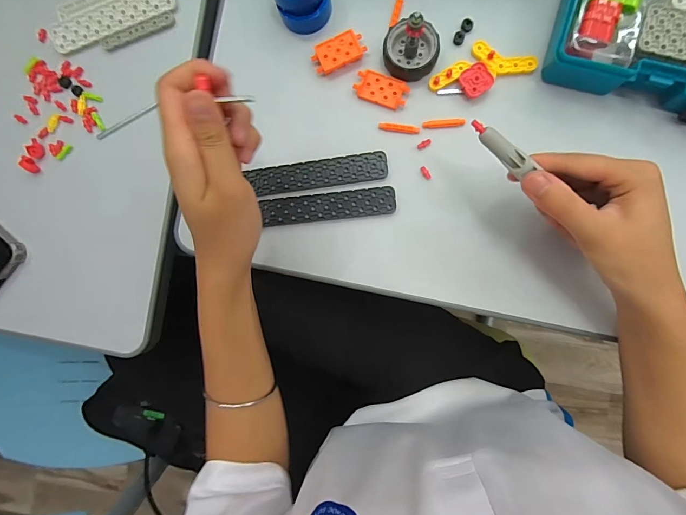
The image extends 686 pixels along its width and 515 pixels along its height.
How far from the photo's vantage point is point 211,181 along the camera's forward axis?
0.740 feet

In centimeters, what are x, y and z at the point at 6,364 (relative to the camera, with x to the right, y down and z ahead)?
(-61.7, 19.7, 68.5)

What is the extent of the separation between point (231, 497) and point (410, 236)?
265 mm

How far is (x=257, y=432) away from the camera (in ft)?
1.083

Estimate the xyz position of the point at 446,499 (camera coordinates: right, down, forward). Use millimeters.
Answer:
(67, 154, 228)

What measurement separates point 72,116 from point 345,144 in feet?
0.897

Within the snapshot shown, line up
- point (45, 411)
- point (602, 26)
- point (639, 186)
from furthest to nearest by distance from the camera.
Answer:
point (45, 411) > point (602, 26) > point (639, 186)

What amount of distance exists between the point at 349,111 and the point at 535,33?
0.586 ft

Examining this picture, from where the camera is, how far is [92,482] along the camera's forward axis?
1.061 m

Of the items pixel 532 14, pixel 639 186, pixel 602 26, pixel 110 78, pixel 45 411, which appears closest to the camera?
pixel 639 186

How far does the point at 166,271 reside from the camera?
0.365 metres

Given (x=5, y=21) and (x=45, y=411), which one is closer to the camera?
(x=5, y=21)

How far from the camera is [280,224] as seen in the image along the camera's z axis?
340 mm

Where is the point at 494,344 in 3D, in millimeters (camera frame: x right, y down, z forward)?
(197, 112, 460)

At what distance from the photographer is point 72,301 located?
1.256 feet

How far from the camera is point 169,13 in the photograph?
352 mm

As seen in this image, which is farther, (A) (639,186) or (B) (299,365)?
(B) (299,365)

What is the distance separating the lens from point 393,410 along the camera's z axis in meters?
0.433

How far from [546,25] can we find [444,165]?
152 mm

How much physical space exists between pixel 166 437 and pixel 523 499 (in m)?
0.561

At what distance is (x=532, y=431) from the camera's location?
265 mm

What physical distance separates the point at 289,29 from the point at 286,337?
29.1 centimetres
